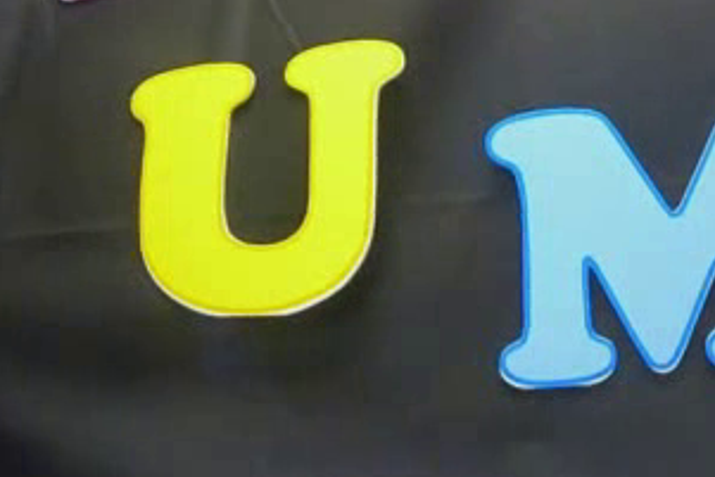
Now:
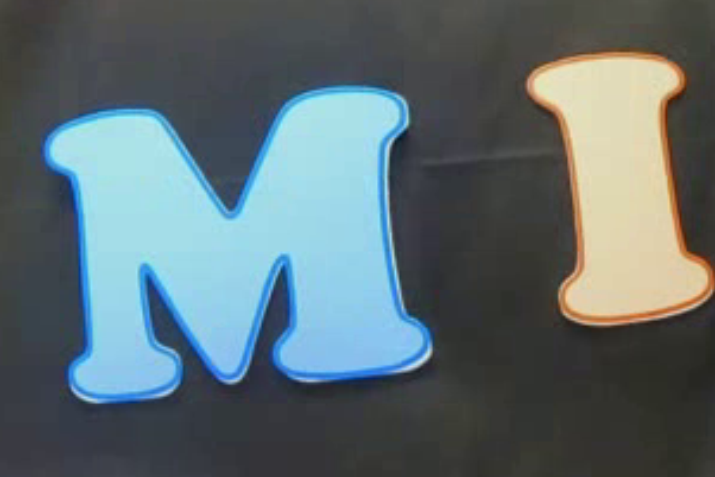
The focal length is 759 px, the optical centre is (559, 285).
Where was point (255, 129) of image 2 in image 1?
[696, 133]
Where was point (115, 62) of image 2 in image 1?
[545, 62]
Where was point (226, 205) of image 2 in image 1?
[670, 204]
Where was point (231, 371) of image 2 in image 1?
[665, 361]
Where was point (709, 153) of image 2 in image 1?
out of view
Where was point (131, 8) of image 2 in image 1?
[561, 11]
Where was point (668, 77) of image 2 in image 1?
out of view
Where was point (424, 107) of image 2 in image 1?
out of view
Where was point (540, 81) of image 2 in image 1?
out of view
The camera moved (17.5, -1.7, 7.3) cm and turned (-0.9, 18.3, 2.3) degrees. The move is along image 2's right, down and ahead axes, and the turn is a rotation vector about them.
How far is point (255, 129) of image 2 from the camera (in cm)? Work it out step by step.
In image 1: (696, 133)
Lens distortion: too large to triangulate
Depth by eye ≈ 65.2 cm
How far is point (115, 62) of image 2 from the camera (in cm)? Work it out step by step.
In image 1: (545, 62)
Lens distortion: too large to triangulate
Depth by eye ≈ 60.4 cm
